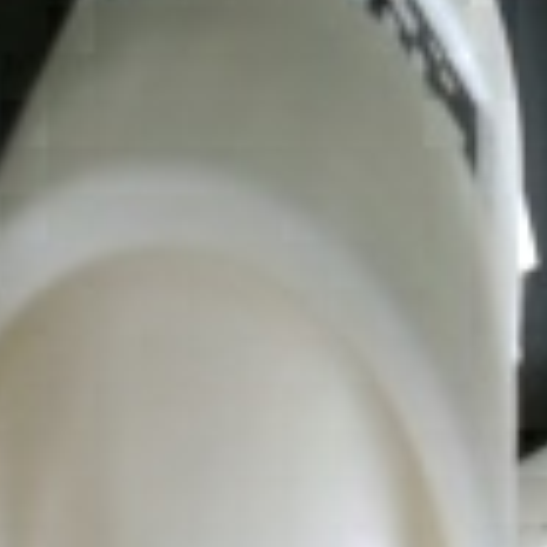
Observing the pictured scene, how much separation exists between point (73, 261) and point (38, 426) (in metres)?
0.019

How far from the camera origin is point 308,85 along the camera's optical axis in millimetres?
96

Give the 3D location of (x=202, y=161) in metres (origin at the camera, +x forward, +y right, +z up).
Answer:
(0.084, -0.006, 0.006)

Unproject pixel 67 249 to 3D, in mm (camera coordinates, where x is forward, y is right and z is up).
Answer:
(84, -17, 1)

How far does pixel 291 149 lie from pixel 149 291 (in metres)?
0.016

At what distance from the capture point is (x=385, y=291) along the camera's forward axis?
8.3 centimetres

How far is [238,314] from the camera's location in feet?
0.304

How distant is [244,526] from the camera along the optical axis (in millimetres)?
99

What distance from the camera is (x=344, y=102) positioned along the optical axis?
9.8 cm

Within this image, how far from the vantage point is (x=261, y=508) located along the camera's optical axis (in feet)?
0.322

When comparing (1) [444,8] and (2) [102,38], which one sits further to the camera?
(1) [444,8]

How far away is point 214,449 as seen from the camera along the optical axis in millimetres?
98

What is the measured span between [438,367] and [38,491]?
0.043 metres

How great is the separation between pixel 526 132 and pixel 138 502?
154 millimetres

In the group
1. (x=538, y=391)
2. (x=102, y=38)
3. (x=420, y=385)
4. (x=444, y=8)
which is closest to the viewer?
(x=420, y=385)

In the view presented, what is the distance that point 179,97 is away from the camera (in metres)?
0.092

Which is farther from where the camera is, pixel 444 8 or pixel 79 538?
pixel 444 8

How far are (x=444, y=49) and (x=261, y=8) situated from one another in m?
0.033

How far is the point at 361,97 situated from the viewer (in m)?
0.100

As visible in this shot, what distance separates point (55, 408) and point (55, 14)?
15.0 cm

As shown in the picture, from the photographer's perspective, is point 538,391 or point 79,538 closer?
point 79,538

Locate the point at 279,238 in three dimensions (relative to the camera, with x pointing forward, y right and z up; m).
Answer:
(0.082, 0.001, 0.002)

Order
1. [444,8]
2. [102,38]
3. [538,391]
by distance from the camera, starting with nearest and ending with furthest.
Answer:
[102,38], [444,8], [538,391]
